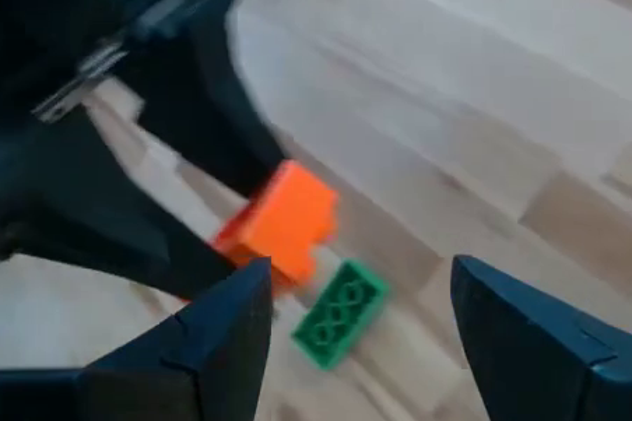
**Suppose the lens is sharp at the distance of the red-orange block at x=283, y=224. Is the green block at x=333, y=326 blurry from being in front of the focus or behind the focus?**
behind the focus

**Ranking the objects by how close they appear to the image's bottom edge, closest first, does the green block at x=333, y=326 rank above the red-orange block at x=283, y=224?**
yes

